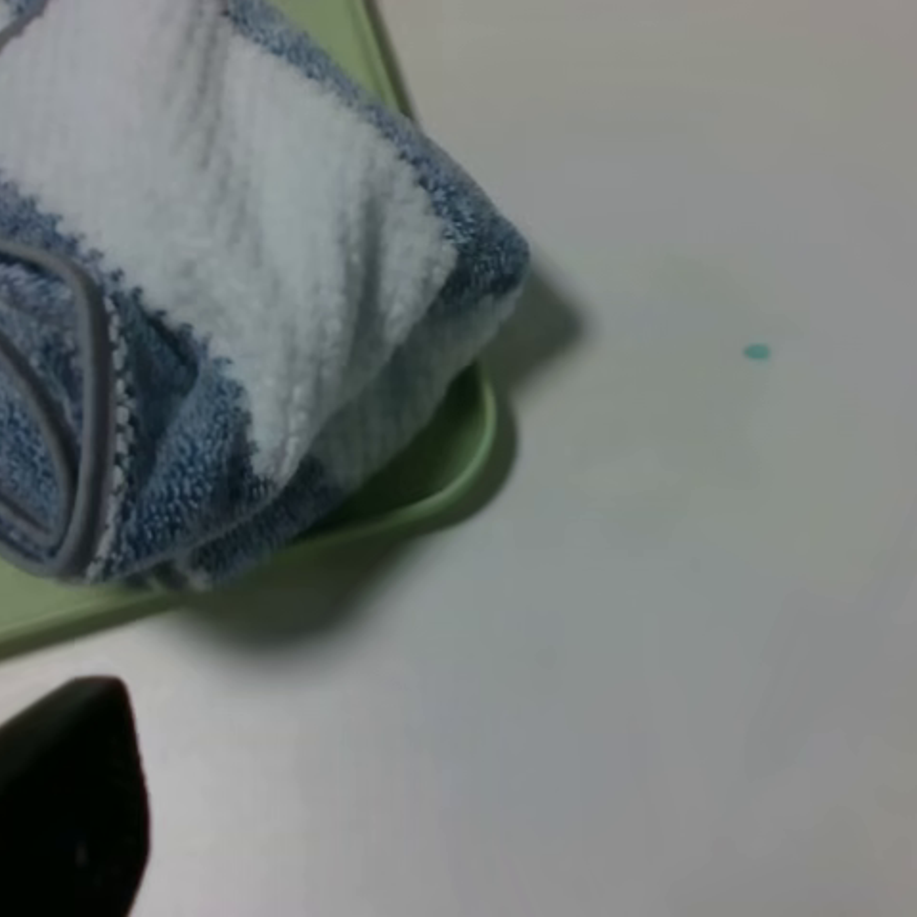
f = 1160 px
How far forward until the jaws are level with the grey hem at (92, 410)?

6.2 inches

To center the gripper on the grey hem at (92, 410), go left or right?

Left

